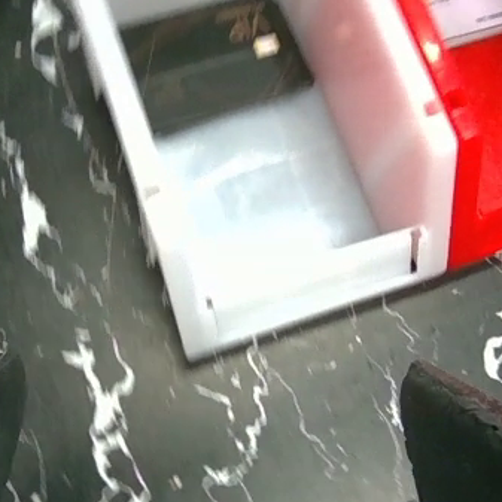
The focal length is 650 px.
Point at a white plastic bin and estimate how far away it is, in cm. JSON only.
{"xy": [297, 192], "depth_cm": 31.7}
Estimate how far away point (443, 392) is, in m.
0.121
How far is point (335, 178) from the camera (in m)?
0.319
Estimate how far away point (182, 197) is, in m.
0.312
